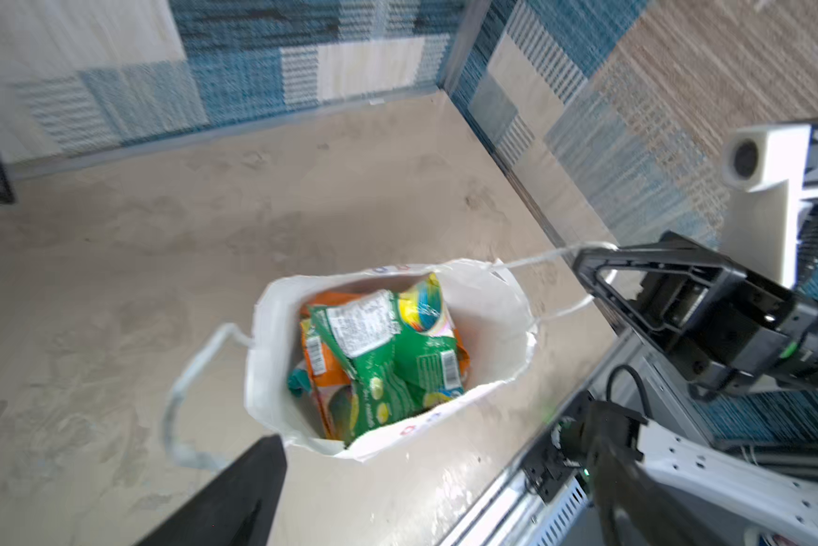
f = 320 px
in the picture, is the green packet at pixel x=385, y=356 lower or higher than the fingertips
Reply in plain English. The green packet at pixel x=385, y=356 is higher in the picture.
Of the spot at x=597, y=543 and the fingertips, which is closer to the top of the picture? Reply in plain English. The fingertips are nearer the top of the picture than the spot at x=597, y=543.
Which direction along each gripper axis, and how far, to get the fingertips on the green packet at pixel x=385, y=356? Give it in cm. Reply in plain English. The gripper should go 4.4 centimetres left, 12.2 centimetres down and 18.4 centimetres forward.
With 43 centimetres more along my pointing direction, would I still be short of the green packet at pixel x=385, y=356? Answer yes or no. No.
